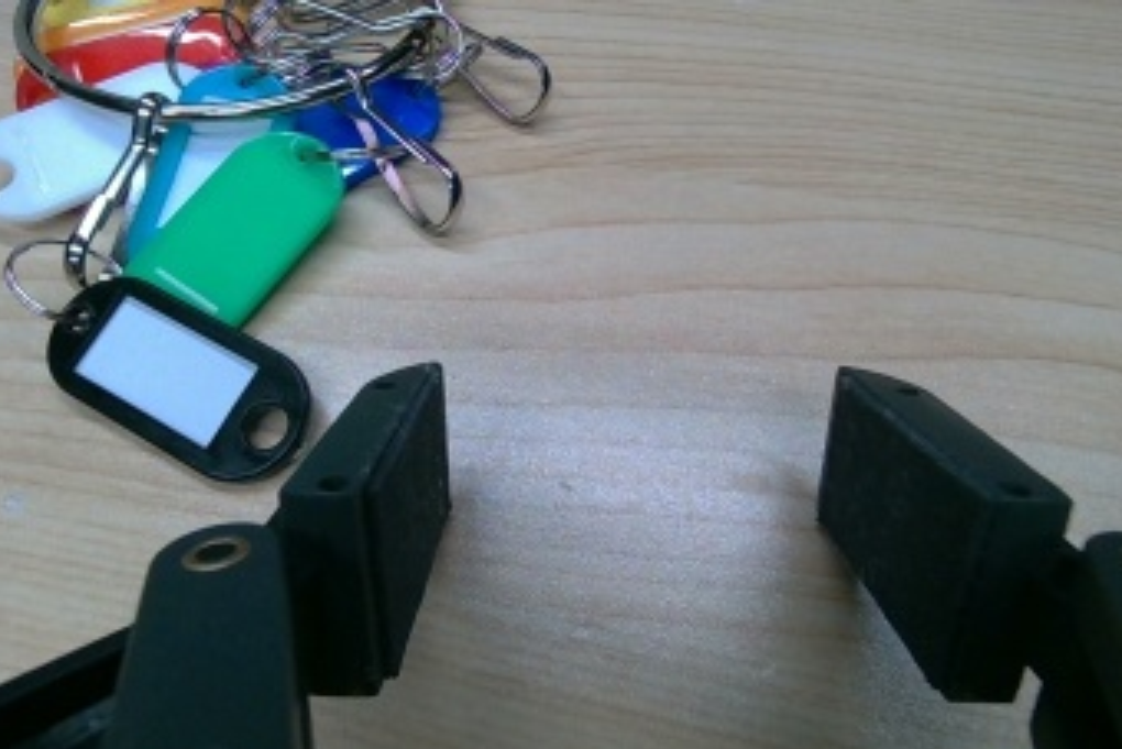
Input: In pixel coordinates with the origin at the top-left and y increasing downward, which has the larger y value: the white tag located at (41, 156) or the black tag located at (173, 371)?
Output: the black tag
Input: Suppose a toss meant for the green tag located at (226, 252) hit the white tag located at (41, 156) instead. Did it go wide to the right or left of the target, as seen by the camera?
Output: left
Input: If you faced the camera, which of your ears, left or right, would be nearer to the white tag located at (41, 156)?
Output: right
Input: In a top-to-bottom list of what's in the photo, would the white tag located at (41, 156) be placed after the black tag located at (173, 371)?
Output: no
